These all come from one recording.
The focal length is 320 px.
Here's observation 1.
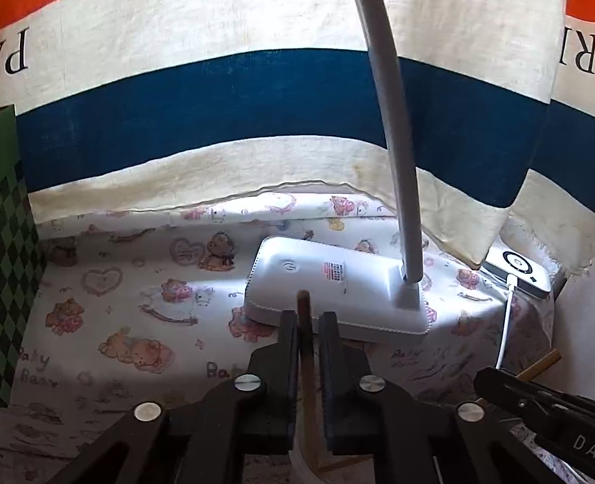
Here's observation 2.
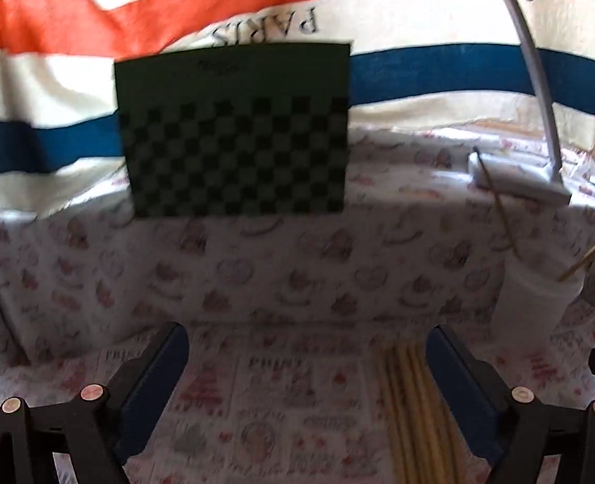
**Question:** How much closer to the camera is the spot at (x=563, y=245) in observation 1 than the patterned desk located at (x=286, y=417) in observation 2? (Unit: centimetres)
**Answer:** 5.6 cm

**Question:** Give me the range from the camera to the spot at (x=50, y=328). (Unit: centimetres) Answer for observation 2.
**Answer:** 32.6 cm

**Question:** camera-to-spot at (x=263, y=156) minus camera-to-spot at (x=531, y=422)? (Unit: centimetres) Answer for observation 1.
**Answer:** 12.5 cm

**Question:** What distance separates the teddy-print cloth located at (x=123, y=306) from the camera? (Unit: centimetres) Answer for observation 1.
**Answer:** 19.5 cm

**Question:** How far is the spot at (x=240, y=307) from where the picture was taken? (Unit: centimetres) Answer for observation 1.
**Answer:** 21.7 cm

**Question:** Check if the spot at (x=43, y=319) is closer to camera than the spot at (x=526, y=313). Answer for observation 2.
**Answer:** no

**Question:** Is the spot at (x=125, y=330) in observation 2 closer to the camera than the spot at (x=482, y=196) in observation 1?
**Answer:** no

